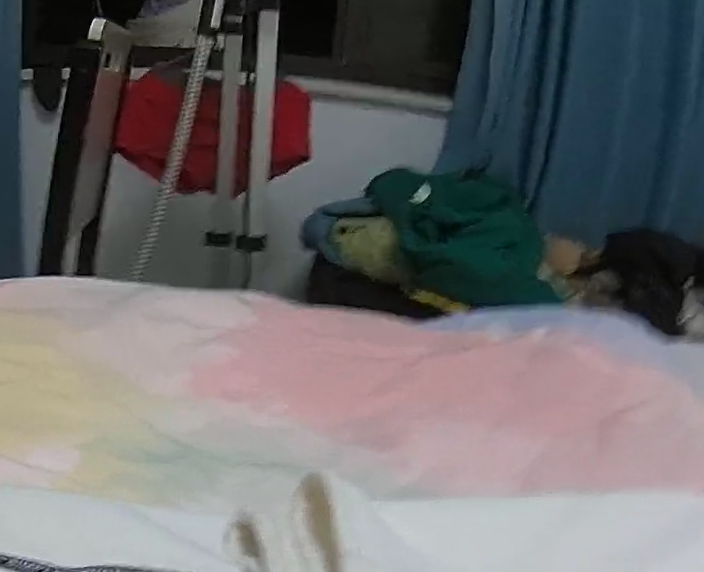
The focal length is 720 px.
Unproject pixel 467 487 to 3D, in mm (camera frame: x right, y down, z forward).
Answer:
(78, 129, 465)

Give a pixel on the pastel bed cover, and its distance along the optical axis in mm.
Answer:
(415, 383), 599 mm

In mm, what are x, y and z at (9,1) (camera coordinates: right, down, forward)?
(-850, -808, 1697)

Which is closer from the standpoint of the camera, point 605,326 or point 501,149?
point 605,326

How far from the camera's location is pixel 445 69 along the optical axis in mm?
2104

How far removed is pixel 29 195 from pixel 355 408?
5.293 ft

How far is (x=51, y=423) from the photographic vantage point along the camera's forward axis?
42.6cm

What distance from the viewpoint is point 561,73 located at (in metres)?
1.879

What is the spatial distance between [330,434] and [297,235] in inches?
58.91

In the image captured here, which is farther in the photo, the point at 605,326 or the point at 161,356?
the point at 605,326

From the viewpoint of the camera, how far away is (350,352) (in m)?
0.640

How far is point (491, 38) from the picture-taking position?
1.811m

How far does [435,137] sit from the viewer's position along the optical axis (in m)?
1.979

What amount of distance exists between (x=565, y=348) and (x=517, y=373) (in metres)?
0.096

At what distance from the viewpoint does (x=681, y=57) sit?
73.15 inches

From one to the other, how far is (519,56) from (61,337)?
63.04 inches

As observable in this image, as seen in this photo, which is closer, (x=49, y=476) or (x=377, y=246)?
(x=49, y=476)

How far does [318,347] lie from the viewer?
632 mm
